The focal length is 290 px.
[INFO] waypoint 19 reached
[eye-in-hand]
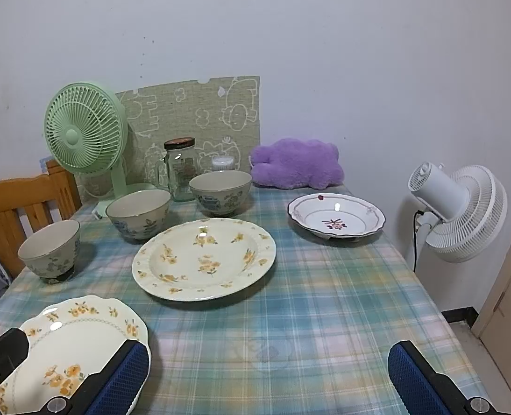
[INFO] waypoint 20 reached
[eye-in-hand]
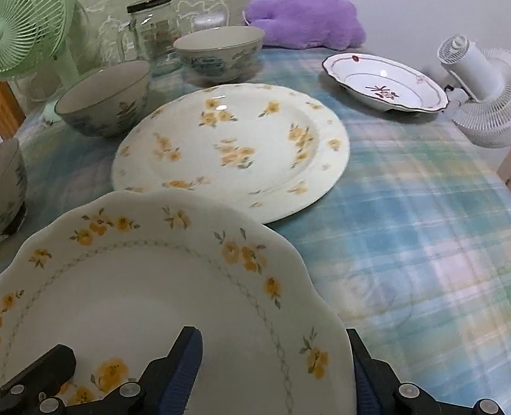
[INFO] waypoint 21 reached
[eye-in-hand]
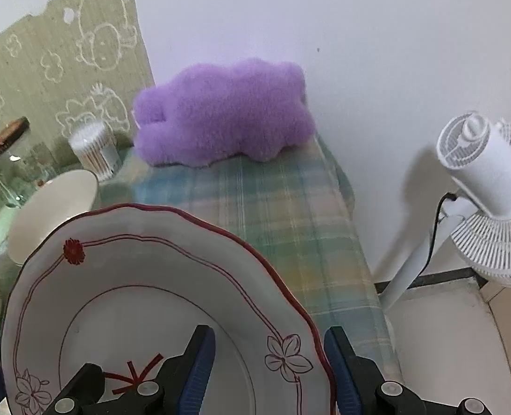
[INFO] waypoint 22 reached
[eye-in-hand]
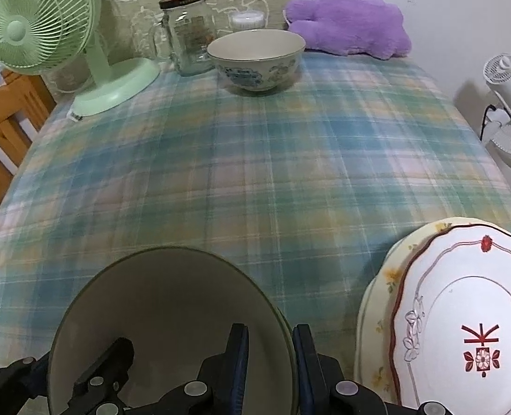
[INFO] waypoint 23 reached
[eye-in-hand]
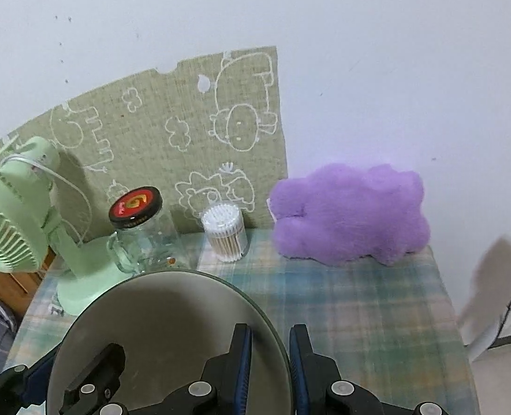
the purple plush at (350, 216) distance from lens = 34.5 centimetres
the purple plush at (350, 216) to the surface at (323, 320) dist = 13.3 centimetres
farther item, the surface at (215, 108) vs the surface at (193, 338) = the surface at (215, 108)
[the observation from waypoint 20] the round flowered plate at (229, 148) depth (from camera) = 27.1 centimetres
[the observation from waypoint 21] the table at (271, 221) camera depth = 28.8 centimetres
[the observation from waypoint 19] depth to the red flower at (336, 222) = 51.8 centimetres
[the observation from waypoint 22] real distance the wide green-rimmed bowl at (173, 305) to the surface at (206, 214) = 13.3 centimetres
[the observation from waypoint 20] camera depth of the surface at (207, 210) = 13.6 centimetres
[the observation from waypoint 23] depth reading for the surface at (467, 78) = 28.5 centimetres
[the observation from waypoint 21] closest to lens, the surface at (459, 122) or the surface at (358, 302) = the surface at (358, 302)
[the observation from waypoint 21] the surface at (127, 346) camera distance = 11.7 centimetres
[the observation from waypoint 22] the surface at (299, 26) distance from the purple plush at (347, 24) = 8.0 centimetres
